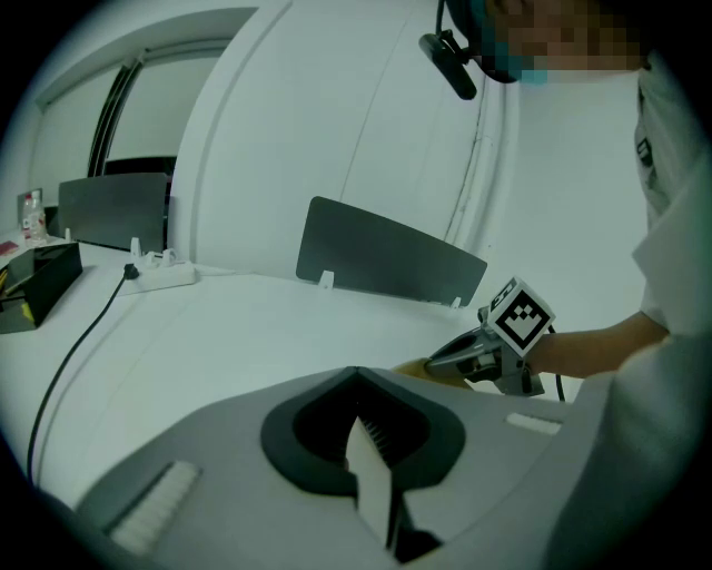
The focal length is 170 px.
Q1. Tell me how far into the scene pixel [296, 138] sits, measured from the camera.
A1. About 41.1 centimeters

Q2. How far does the camera sit from pixel [219, 279]?
A2. About 36.1 centimeters

Q3. how far is it pixel [208, 306] to pixel [306, 285]
A3. About 27.0 centimeters

Q4. Less than 80 centimeters between the lens and pixel [306, 285]?
A4. Yes

